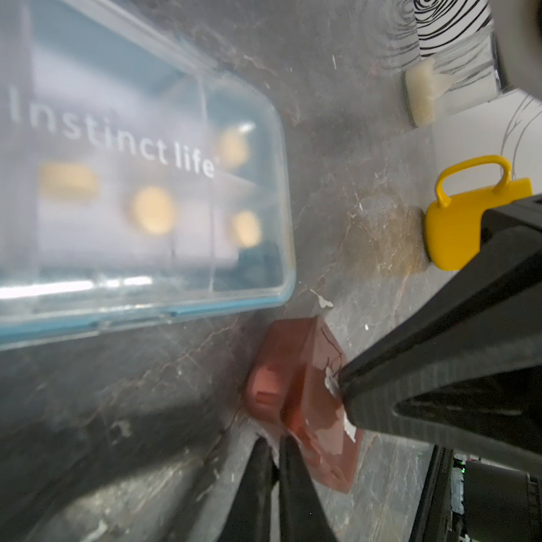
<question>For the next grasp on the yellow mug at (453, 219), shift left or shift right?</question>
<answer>right</answer>
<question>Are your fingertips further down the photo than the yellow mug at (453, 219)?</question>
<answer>yes</answer>
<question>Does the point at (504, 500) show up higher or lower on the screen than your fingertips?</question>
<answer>lower</answer>
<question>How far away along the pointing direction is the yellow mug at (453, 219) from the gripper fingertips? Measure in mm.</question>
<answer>253 mm</answer>
